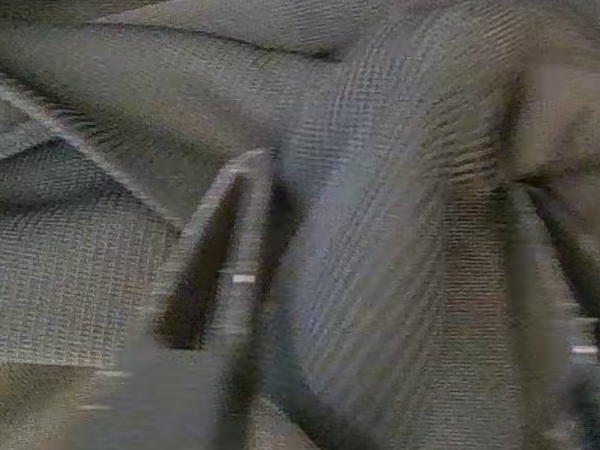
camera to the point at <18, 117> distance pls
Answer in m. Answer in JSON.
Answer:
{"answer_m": 0.153}
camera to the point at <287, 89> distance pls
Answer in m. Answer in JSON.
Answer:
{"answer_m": 0.136}
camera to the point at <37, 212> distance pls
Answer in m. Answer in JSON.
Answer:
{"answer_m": 0.151}
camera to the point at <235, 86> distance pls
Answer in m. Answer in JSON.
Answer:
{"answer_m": 0.139}
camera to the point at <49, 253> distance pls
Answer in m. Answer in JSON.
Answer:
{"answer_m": 0.146}
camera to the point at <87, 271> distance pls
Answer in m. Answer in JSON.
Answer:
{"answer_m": 0.144}
